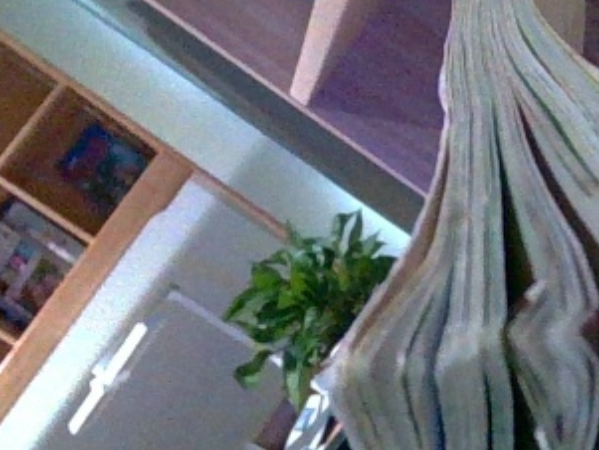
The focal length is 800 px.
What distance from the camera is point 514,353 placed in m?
0.061

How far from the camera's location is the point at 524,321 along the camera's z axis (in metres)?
0.062

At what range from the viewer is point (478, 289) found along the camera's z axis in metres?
0.066

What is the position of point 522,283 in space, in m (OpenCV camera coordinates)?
(0.020, 0.005, 0.068)

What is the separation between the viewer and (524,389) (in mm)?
61

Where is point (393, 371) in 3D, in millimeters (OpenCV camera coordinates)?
(8, 12, 63)

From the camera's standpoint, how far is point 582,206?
68 mm

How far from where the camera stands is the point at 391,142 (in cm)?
63.9

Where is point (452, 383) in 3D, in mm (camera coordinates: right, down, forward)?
(12, 13, 62)

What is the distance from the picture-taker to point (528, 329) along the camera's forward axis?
62 millimetres

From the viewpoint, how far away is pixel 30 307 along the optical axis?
1649mm

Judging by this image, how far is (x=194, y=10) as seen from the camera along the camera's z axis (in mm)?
617
